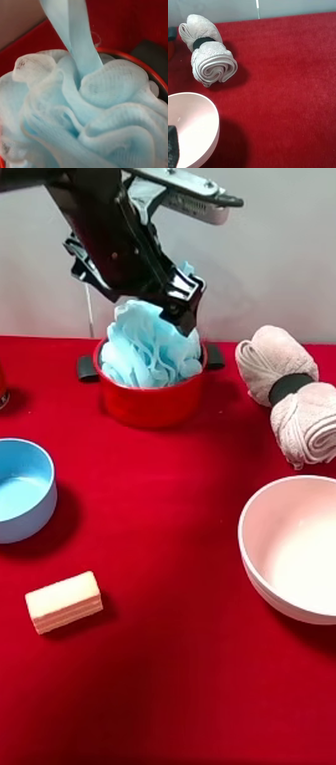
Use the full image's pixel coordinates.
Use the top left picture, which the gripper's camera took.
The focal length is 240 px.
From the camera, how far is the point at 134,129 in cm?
13.3

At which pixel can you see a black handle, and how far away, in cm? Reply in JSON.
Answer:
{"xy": [157, 61], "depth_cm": 23.8}

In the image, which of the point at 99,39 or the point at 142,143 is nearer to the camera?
the point at 142,143

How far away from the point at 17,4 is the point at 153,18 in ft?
0.507

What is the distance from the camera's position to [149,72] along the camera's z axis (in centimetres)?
20.7

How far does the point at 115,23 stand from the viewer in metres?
0.272

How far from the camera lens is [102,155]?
131 mm

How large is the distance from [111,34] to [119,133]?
16.2 cm

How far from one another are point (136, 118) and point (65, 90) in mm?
45

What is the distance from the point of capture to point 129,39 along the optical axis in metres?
0.268

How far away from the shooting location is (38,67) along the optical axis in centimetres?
16.0

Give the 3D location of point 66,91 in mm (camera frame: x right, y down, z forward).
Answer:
(-11, 5, 144)

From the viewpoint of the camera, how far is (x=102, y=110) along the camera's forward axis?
14.0 centimetres

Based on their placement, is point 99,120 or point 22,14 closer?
point 99,120

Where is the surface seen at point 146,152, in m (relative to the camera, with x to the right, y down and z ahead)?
(0.035, 0.038, 0.135)

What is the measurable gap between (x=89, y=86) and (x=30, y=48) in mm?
153

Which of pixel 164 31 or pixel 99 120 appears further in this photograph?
pixel 164 31

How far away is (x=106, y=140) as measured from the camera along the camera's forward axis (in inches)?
5.17
